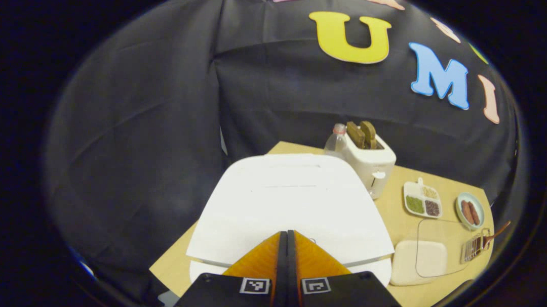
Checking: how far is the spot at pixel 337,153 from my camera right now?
44.0 cm
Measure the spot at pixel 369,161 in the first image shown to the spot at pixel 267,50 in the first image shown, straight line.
71.3 cm
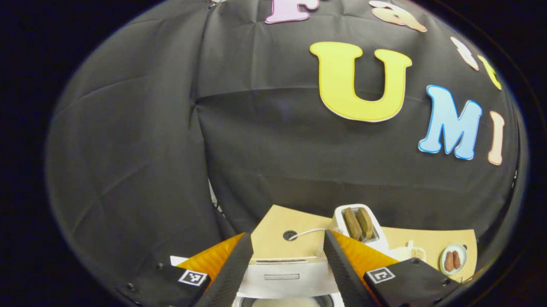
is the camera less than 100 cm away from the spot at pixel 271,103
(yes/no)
Yes
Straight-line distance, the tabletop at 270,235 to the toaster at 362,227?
36.2 cm
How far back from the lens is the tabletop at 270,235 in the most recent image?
57.5 cm
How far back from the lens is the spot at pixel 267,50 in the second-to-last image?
63.6 cm
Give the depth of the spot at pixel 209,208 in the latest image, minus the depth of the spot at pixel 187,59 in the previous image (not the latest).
22.9 cm
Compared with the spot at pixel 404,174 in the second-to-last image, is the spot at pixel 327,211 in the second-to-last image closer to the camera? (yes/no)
Yes
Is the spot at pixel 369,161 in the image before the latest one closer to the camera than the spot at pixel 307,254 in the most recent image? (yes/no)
Yes
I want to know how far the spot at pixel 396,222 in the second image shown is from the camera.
59.3 cm
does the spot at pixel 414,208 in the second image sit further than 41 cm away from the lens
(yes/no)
Yes
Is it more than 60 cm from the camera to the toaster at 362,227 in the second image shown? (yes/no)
No
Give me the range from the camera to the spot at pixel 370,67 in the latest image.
42.0 cm
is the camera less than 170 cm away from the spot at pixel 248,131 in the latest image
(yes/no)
Yes
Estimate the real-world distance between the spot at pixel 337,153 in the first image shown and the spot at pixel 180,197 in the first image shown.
80.8 cm
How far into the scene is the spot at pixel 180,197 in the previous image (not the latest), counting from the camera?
74.7 cm
